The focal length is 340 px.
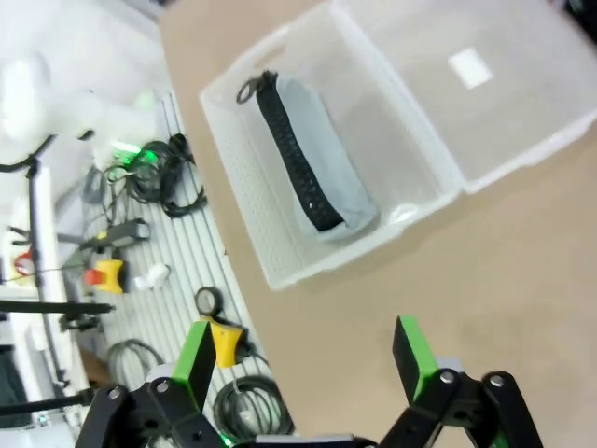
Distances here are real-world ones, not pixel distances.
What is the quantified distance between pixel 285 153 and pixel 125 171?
57.8 cm

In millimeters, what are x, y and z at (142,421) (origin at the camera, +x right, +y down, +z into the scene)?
(-50, 61, 88)

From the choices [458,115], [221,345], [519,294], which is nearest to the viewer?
[519,294]

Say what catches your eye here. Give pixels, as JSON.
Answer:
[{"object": "pouch", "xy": [314, 173]}]

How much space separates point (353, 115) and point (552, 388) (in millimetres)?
406

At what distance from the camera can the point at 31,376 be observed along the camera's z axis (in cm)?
80.3

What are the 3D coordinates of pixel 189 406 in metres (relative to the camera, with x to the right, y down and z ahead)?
(-0.032, 0.052, 0.087)

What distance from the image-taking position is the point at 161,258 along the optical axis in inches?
28.59

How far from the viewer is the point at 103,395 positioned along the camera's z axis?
86mm

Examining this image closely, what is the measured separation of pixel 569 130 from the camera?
9.06 inches

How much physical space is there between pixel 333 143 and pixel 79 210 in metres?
0.886

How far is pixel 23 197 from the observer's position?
0.987 meters

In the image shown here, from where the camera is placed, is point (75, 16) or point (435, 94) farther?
point (75, 16)

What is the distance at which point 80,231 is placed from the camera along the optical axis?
896 mm

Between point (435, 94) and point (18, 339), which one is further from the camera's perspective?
point (18, 339)

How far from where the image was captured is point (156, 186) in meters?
0.725

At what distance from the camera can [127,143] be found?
73.5cm

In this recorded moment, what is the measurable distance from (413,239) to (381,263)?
0.149ft
